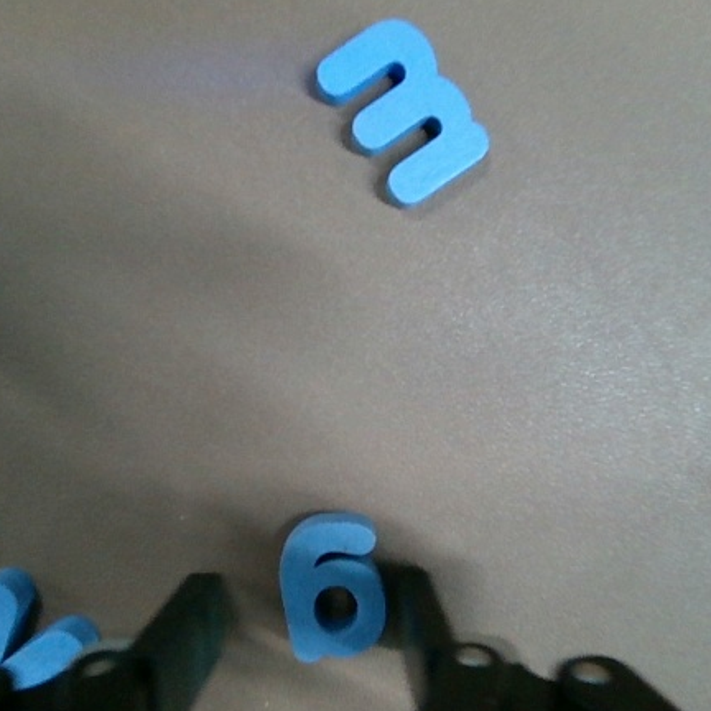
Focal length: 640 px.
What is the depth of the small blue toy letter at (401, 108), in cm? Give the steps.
Physical size ≈ 3.7 cm
Edge pixels: (353, 37), (451, 180)
Apparent size = √((451 − 353)² + (180 − 37)²) = 173 px
Distance from the camera = focal length × physical size / apparent size = 640 × 3.7 / 173 = 13.7 cm
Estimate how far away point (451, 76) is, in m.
0.143
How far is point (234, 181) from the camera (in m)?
0.145
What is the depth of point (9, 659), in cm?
14.3
